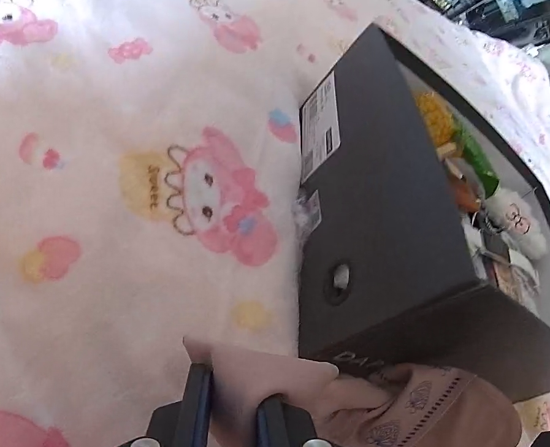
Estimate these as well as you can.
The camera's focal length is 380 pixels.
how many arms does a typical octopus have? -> eight arms
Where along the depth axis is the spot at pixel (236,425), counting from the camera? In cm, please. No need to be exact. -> Around 10 centimeters.
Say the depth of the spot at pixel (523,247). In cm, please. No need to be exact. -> Around 36 centimeters.
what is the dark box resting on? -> a pale pink, soft-looking fabric
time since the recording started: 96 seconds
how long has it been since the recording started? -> it's been 96 seconds.
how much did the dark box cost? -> can't tell from the photo
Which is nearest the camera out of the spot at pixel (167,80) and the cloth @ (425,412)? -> The cloth @ (425,412).
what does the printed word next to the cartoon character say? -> it says "sweet".
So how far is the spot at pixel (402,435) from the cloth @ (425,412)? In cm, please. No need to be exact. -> Around 2 centimeters.
